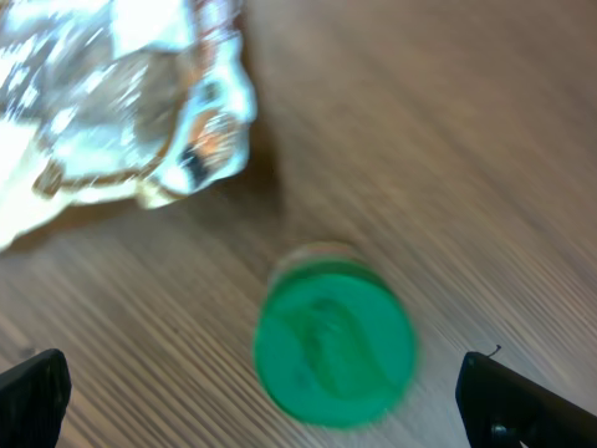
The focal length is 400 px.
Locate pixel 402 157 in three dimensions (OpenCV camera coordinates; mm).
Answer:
(57, -37, 232)

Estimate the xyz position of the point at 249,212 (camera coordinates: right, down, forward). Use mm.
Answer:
(-30, -7, 237)

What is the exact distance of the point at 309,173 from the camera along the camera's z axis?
234mm

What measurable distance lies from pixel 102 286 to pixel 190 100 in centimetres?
13.2

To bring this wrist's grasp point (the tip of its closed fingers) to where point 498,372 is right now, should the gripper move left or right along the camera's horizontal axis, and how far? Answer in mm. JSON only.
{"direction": "right", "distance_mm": 48}

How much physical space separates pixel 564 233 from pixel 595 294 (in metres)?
0.039

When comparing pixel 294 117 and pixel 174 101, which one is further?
pixel 294 117

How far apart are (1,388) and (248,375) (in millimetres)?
195

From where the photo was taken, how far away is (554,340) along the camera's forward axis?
243mm

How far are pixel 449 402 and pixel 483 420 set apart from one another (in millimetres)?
180

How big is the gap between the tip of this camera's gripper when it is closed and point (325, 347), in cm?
7.0

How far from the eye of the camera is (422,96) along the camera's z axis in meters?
0.228

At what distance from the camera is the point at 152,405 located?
0.254 metres

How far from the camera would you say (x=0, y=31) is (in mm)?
207

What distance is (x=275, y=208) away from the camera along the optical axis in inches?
9.31

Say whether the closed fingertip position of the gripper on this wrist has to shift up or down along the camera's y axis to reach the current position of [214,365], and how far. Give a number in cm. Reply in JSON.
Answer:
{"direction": "down", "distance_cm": 5.4}

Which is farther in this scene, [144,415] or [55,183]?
[144,415]

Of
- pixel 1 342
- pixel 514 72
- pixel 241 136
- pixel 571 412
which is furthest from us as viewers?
pixel 1 342

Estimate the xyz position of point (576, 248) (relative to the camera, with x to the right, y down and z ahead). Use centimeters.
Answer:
(15.3, 1.3, 23.6)

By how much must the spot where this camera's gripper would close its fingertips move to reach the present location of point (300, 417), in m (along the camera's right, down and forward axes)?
(0.009, 0.044, 0.070)

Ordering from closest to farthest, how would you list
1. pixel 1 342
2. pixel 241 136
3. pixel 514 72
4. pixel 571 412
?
pixel 571 412 → pixel 241 136 → pixel 514 72 → pixel 1 342

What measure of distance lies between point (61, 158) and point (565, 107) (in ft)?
0.883

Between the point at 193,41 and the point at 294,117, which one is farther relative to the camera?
the point at 294,117

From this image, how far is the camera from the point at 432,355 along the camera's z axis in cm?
24.5

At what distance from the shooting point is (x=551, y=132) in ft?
0.750

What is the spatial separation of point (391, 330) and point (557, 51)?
178mm

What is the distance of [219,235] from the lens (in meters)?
0.239
